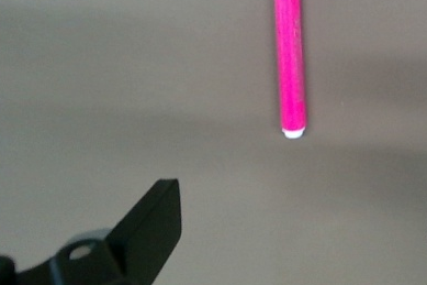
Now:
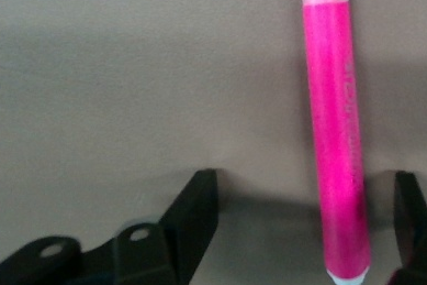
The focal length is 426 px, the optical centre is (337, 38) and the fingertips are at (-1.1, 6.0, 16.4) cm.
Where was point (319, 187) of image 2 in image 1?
[280, 81]
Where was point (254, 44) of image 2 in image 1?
[236, 14]
